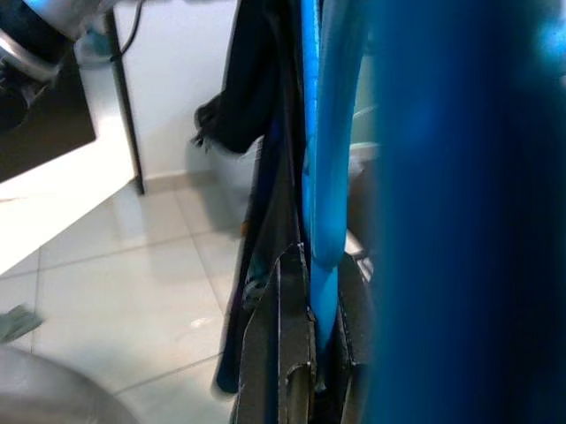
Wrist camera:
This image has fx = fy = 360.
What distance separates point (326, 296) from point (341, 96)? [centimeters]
3.7 cm
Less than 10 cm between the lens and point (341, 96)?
Yes
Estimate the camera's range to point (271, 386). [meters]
0.062 m
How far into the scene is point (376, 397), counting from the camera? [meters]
0.061 m
